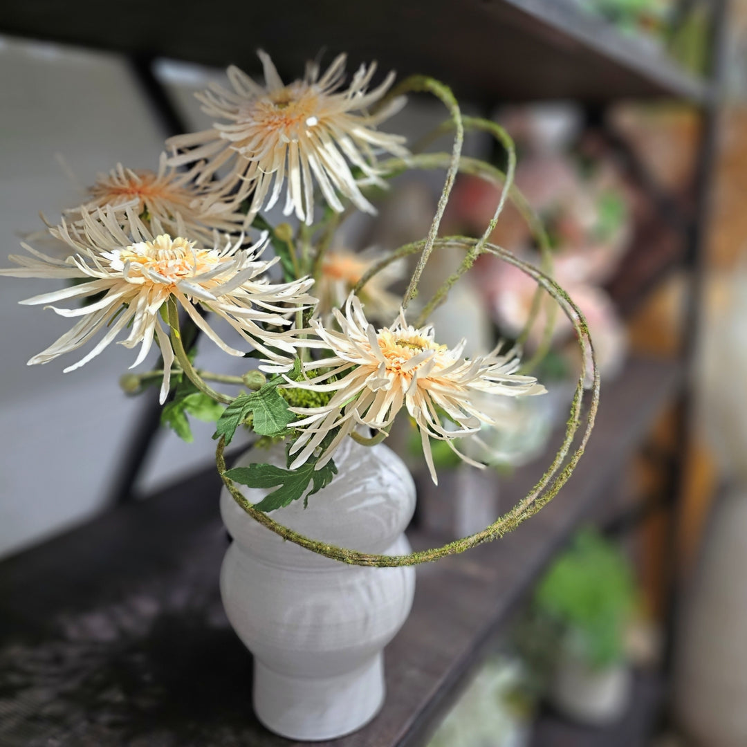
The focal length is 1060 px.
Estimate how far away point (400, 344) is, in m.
0.548
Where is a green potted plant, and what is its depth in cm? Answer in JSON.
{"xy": [588, 628], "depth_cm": 152.1}
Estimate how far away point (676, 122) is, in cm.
184.5
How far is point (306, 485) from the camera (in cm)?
56.1
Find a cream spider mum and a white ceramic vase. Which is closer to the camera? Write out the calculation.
Cream spider mum: pixel (399, 384), depth: about 53.3 cm
White ceramic vase: pixel (321, 593), depth: about 62.7 cm
Depths: 53.3 < 62.7
Closer: cream spider mum
